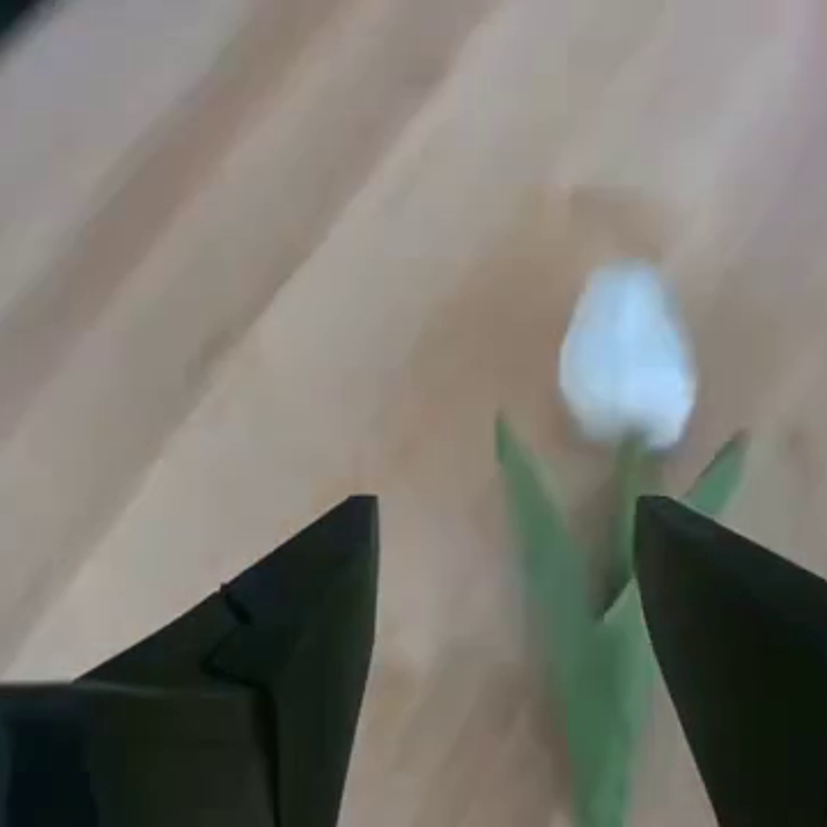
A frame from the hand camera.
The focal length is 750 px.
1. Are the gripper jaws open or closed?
The gripper jaws are open.
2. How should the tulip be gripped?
Gently, by the stem.
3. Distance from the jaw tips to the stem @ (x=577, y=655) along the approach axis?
55 mm
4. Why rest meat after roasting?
Resting lets the juices redistribute so the meat stays moist.
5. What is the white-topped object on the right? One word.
Tulip
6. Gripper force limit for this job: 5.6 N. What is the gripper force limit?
5.6 N
